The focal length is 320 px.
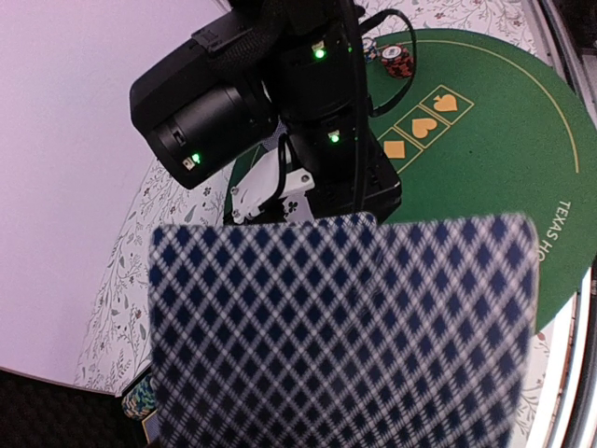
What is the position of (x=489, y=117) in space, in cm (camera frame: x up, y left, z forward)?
(11.5, -21.6, 29.9)

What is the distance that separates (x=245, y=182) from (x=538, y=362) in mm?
287

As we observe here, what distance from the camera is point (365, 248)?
0.149ft

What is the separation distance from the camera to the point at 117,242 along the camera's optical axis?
0.58 m

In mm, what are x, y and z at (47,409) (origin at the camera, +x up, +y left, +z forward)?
(-220, 290, 245)

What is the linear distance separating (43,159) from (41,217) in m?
0.10

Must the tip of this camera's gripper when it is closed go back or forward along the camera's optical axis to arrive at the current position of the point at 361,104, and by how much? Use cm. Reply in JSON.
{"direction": "forward", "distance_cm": 7.4}

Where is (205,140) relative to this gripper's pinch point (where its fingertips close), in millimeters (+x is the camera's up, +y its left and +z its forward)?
(90, 44, 54)

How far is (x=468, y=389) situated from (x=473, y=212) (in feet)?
0.90

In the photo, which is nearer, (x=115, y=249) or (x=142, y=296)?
(x=142, y=296)

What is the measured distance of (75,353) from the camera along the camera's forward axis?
499 mm

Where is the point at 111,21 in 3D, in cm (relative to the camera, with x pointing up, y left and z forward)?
(41.5, 38.6, 49.7)

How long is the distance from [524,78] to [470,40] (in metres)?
0.11

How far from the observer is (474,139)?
0.30 meters

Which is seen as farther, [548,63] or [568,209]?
[548,63]

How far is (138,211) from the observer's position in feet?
1.89

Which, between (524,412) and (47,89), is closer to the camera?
(524,412)

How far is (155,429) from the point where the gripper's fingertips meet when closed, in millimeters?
353

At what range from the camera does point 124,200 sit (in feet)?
1.95

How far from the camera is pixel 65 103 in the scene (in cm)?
46.1

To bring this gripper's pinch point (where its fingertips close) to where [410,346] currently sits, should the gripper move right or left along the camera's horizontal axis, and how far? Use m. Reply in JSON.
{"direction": "right", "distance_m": 0.016}

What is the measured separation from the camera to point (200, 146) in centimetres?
14.8

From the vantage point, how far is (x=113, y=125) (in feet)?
1.81

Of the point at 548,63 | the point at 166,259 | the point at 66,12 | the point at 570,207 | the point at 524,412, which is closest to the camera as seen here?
the point at 166,259

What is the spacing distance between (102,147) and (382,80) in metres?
0.53

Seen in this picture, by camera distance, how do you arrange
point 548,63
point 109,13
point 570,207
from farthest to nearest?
point 109,13, point 548,63, point 570,207

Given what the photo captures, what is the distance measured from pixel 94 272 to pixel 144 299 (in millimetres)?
181
